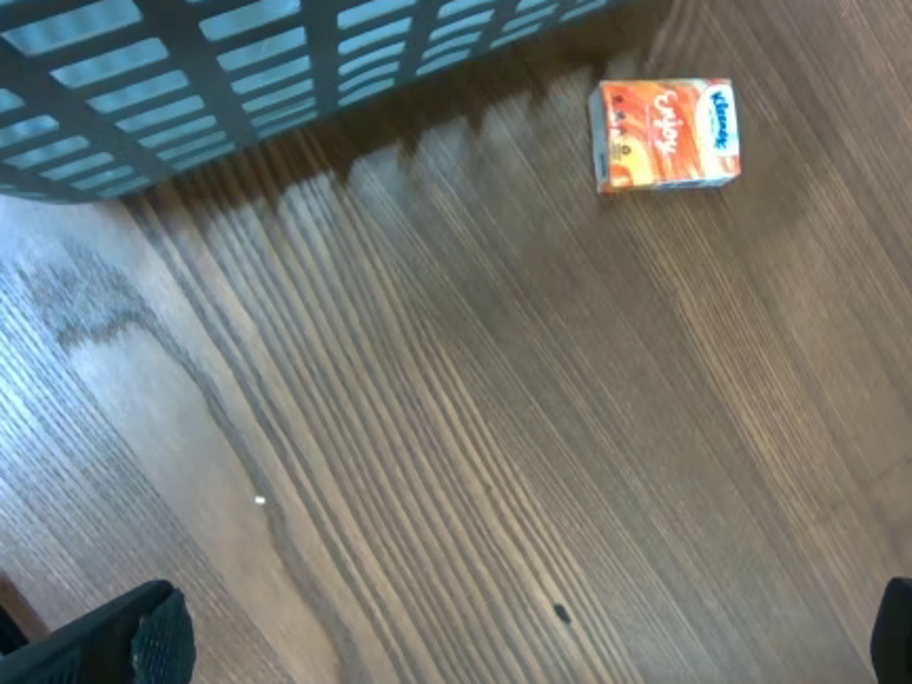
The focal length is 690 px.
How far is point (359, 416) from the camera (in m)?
0.34
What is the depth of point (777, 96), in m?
0.39
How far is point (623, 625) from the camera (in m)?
0.38
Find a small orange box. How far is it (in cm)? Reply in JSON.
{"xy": [666, 121], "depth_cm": 34.6}
